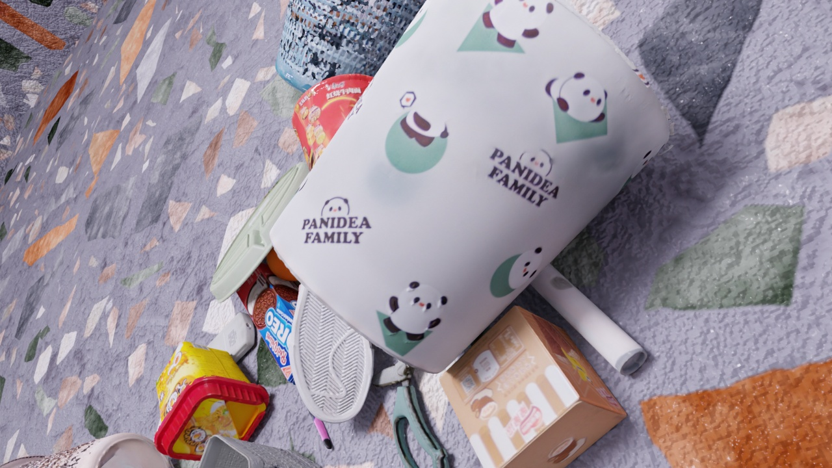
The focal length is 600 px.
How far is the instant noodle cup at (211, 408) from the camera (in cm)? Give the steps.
Endpoints: (188, 341), (188, 459)
True size ≈ 15.0 cm
Size in the image = 459 - 341 = 118 px
Distance from the camera = focal length × true size / size in the image = 600 × 15.0 / 118 = 76.3 cm
